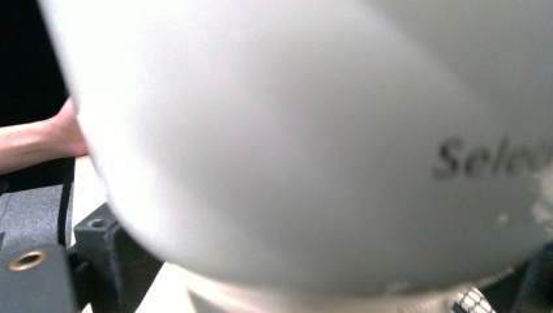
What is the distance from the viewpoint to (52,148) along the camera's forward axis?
34.6 cm

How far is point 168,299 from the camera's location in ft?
0.656

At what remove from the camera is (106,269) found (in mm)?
67

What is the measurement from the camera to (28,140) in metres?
0.328
